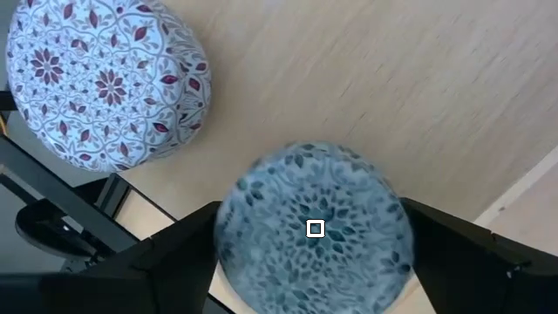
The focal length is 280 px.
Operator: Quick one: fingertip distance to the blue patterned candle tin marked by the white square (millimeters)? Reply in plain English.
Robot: I'd put it at 37 mm.
